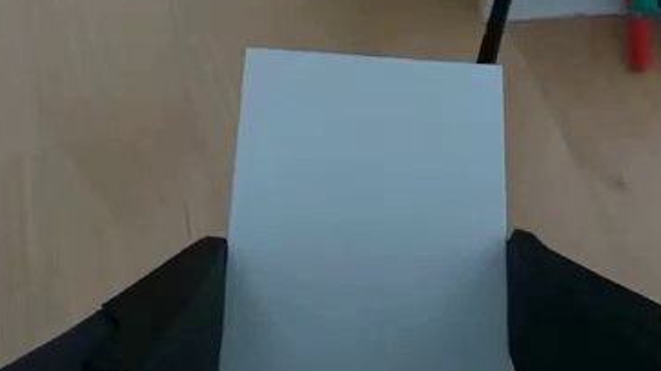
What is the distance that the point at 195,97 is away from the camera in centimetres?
16.3

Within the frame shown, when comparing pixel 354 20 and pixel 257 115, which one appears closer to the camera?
pixel 257 115

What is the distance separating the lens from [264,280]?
0.353 feet

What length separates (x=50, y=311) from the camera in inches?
5.90

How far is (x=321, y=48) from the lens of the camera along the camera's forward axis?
0.16m

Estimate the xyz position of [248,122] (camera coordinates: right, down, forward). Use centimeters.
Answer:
(-1.6, -1.2, 11.7)

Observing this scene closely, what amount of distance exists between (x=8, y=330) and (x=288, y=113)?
96mm

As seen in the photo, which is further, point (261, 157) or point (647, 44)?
point (647, 44)

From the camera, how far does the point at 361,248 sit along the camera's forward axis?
0.360 feet

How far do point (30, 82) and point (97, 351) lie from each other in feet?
0.43

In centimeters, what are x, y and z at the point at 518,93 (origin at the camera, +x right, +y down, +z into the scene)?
(4.9, -2.4, 15.7)

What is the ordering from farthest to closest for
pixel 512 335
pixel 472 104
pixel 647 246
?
pixel 647 246 → pixel 472 104 → pixel 512 335

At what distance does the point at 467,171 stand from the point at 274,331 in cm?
4.7

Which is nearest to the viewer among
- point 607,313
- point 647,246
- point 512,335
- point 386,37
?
point 607,313

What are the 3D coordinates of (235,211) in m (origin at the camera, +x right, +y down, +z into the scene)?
(-0.018, 0.005, 0.111)

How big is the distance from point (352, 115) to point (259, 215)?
1.07 inches

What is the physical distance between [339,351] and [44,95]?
118 mm

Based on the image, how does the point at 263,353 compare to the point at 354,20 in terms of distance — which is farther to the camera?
the point at 354,20

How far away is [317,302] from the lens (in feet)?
0.35

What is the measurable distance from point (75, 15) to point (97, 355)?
0.14 m

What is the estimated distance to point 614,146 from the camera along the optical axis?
151 mm

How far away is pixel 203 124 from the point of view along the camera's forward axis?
6.34 inches

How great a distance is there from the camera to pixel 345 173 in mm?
114
